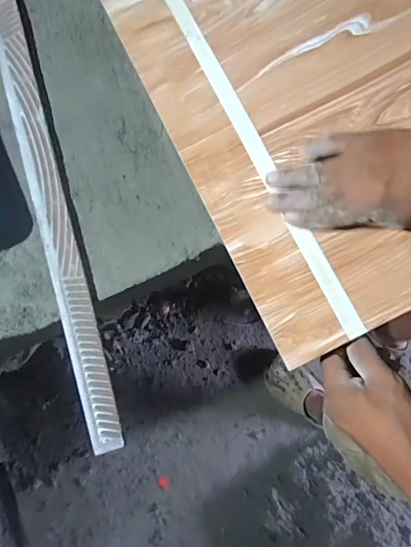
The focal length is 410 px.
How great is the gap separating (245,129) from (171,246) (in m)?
0.138

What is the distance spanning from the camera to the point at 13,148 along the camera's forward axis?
429 mm

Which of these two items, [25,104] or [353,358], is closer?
[353,358]

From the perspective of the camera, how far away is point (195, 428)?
1.213 metres

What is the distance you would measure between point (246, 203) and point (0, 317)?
10.27 inches

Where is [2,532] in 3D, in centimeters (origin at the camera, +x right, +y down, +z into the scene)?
(-58.8, 75.3, 122.9)

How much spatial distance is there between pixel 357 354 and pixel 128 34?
399 mm

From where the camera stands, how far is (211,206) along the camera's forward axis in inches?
15.54

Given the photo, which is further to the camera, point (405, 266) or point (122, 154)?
point (122, 154)

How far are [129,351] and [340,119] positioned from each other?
3.334ft

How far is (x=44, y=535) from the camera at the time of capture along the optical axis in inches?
47.40

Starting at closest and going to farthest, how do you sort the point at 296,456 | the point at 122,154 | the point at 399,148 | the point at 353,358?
the point at 399,148, the point at 353,358, the point at 122,154, the point at 296,456

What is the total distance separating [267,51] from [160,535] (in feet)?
4.090

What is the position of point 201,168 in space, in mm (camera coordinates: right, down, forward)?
(-3, -104, 402)

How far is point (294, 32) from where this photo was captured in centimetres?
41.8

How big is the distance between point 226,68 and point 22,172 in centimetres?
23.3

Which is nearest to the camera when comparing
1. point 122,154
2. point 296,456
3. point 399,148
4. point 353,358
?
point 399,148

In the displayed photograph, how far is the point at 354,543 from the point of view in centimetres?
98.7

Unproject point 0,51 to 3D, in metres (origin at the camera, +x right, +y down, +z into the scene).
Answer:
(-0.216, -0.236, 0.442)

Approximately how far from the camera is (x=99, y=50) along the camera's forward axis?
445 mm

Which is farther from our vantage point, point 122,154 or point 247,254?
point 122,154

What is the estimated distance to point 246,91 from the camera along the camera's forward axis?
41.0 cm

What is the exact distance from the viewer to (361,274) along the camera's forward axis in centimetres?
37.5
